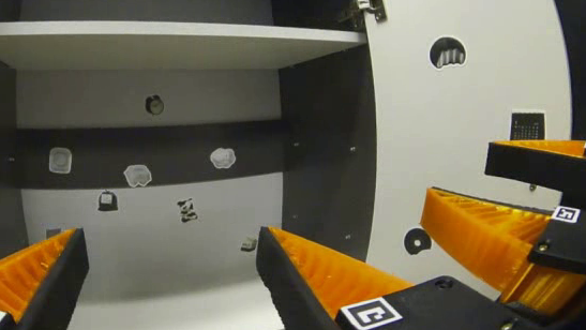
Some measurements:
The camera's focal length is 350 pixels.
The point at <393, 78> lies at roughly 41 cm from the camera.
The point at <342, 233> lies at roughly 54 cm from the camera.
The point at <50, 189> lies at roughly 47 cm from the camera.
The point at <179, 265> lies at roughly 60 cm from the camera.
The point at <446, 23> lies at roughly 33 cm from the camera.
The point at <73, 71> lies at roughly 44 cm from the camera.
